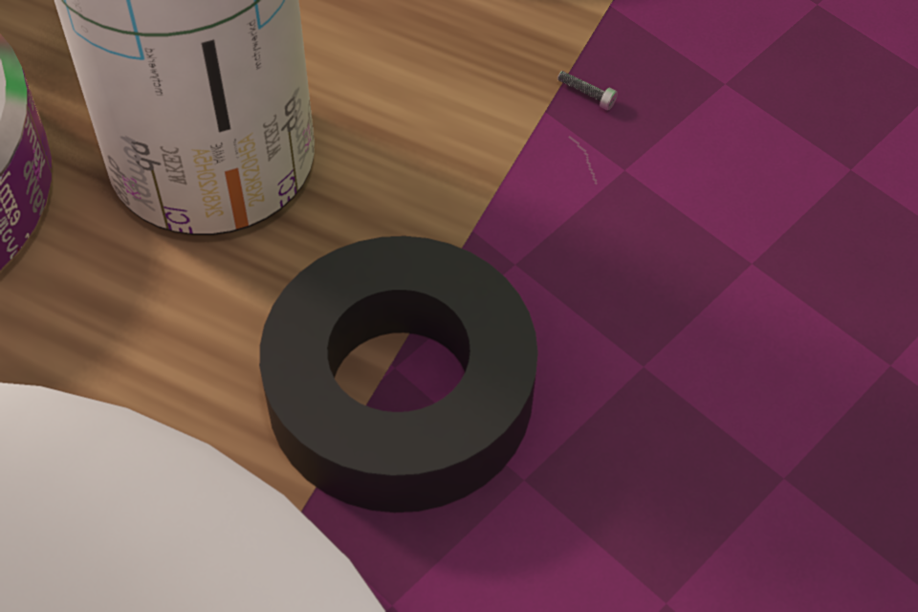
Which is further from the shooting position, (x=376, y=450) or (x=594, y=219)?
(x=594, y=219)

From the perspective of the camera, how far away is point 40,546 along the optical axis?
12.04 inches

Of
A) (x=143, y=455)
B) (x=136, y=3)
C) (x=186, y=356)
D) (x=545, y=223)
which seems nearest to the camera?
(x=136, y=3)

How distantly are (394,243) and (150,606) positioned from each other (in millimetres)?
99

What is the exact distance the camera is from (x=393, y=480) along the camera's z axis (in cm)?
30.8

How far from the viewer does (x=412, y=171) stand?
0.37m

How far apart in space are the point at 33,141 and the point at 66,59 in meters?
0.05

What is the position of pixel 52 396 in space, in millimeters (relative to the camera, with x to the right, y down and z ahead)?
(-90, 20, 320)

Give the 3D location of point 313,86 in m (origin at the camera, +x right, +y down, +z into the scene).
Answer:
(-0.039, -0.059, 0.389)

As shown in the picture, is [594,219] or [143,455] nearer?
[143,455]

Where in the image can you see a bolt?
(590,90)

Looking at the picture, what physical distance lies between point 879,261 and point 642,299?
61 mm

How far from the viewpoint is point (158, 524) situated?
30.7 cm

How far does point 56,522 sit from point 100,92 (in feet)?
0.31

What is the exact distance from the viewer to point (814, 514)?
0.32 m

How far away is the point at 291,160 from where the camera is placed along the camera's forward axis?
0.35 m

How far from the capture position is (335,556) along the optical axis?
0.30 meters

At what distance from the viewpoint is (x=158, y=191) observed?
344 millimetres
